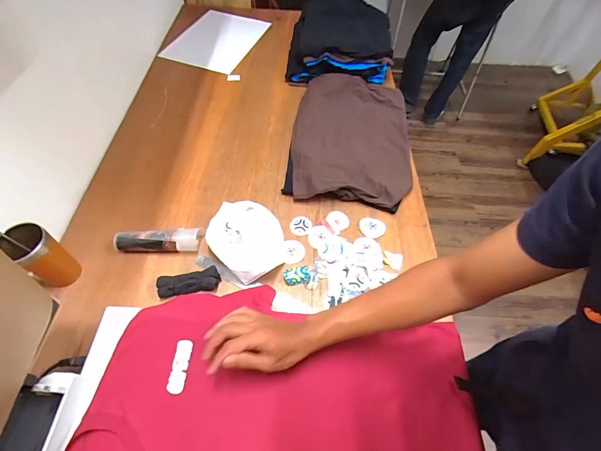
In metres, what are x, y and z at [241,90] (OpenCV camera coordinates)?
(-0.210, -0.478, 1.091)

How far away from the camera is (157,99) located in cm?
101.8

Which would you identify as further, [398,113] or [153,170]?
[398,113]

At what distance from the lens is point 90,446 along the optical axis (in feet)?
1.413

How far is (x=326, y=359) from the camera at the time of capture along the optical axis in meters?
0.514

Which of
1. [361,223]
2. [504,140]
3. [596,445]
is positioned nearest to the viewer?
[596,445]

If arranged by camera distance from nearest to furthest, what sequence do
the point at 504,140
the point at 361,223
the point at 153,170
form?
the point at 361,223
the point at 153,170
the point at 504,140

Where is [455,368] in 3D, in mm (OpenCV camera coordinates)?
(304, 280, 604)

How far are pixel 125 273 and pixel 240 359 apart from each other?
40.6 centimetres

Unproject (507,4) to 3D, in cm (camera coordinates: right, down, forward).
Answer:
(124.2, -133.0, 184.8)

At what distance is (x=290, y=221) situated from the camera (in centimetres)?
78.5

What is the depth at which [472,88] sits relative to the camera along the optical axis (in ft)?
7.932

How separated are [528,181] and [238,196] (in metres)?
2.067

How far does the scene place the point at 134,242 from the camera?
684 millimetres

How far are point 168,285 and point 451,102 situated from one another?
7.996ft

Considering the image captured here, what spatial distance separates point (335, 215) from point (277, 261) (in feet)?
0.642

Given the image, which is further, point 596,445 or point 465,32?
point 465,32

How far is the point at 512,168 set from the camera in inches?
82.06

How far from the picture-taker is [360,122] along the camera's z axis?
1.005 metres

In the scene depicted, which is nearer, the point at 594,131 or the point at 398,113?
the point at 398,113

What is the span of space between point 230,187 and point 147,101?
482 millimetres

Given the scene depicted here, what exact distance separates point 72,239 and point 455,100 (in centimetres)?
254.2

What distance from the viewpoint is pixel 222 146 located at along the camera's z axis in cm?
91.1
